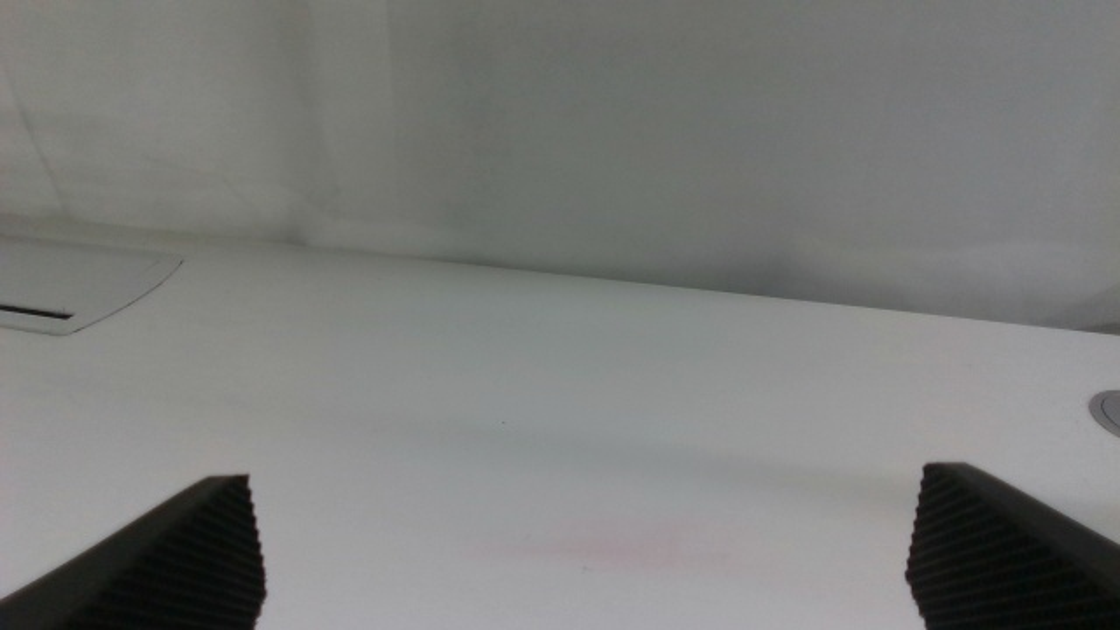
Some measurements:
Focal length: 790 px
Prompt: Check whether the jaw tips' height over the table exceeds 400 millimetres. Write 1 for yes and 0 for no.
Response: 0.

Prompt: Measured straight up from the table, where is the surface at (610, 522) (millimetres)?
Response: Roughly 0 millimetres.

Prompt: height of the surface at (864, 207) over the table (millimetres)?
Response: Roughly 72 millimetres.

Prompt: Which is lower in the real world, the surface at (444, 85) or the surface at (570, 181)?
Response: The surface at (570, 181).

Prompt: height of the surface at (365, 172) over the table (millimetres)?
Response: Roughly 71 millimetres.

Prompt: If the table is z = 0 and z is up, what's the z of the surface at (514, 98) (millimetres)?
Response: Roughly 134 millimetres.

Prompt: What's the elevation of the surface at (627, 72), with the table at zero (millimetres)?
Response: Roughly 156 millimetres.

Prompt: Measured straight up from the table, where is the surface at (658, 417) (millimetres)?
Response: Roughly 0 millimetres.

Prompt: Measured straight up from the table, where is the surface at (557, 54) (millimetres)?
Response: Roughly 165 millimetres.

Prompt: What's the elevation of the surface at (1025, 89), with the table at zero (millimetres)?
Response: Roughly 157 millimetres.

